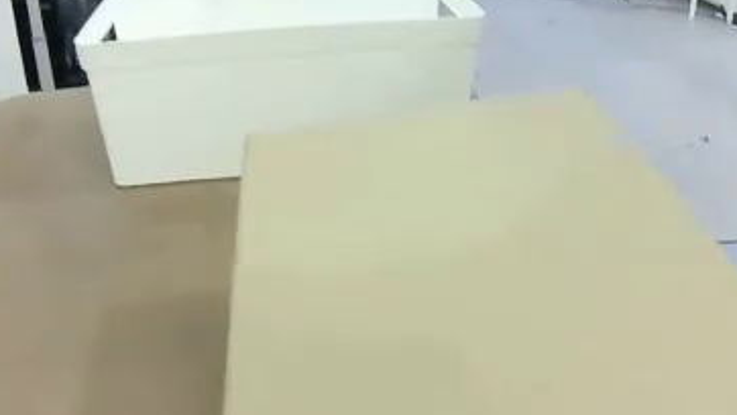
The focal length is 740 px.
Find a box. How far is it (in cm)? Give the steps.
Pixel: (196, 60)
Edges: (91, 86), (474, 51)
Apparent span = √((474 - 91)² + (86 - 51)²) = 385 px
Real span ≈ 33.1 cm
Distance = focal length · real span / apparent span = 740 · 33.1 / 385 = 63.6 cm
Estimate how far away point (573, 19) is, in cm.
416.1
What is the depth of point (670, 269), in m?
0.295
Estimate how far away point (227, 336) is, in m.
0.482
